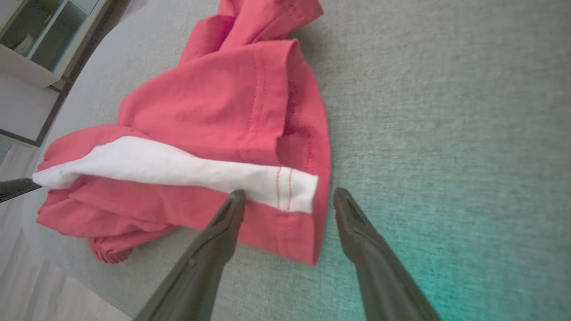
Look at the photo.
true distance the surface at x=89, y=191 to the cloth near x=232, y=111:
12 cm
the surface at x=484, y=212 ↔ the surface at x=209, y=134 distance:
13 cm
the cloth near x=232, y=111 camera range:
12 cm
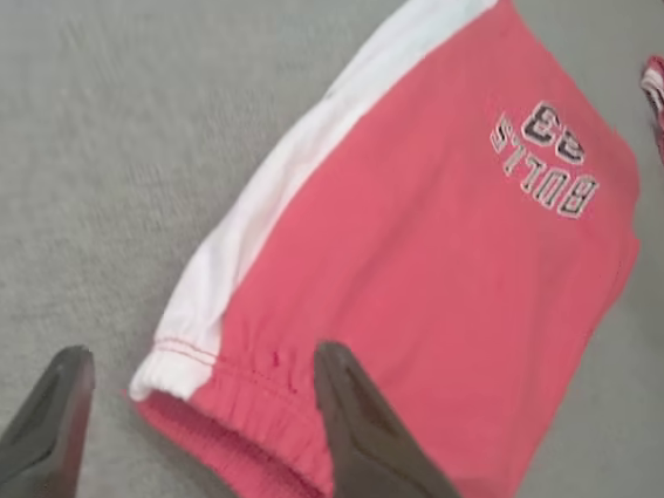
true distance the garment near x=423, y=252 to the surface at x=661, y=70:
38 cm
the surface at x=128, y=233 ↔ the surface at x=313, y=163 distance:
7 cm
the garment near x=423, y=252 camera range:
24 cm
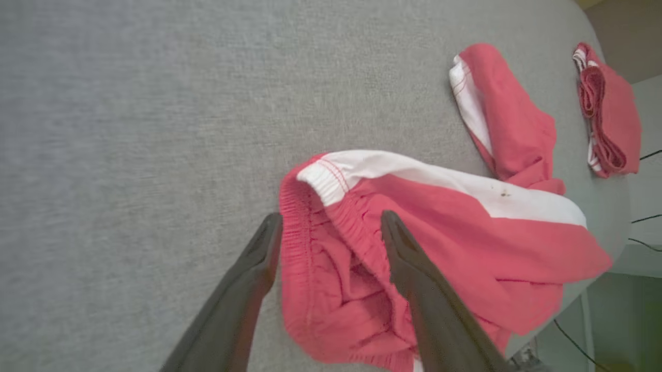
true distance the surface at x=290, y=25 to the waistband near x=324, y=183:
10 cm
the surface at x=186, y=201 ↔ the surface at x=343, y=59 distance:
12 cm
the surface at x=346, y=64 camera range:
16 cm
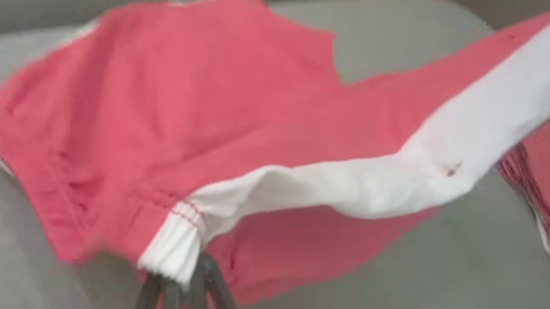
true distance the surface at x=69, y=19 to the surface at x=533, y=277:
48 cm
the surface at x=83, y=166 ↔ the surface at x=10, y=267 distance:
6 cm
the surface at x=402, y=262 camera range:
30 cm
